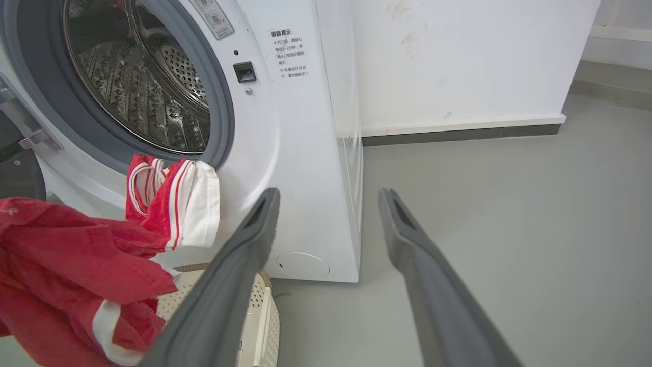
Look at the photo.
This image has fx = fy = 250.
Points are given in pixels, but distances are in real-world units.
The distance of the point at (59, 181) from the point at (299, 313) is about 55.2 cm.
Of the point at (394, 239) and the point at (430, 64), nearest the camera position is the point at (394, 239).
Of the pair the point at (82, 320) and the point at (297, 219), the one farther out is the point at (297, 219).
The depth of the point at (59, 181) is 47.0 cm.
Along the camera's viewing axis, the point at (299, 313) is 55.3 cm out.
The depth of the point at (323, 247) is 48.3 cm.
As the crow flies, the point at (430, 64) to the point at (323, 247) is 67.6 cm.
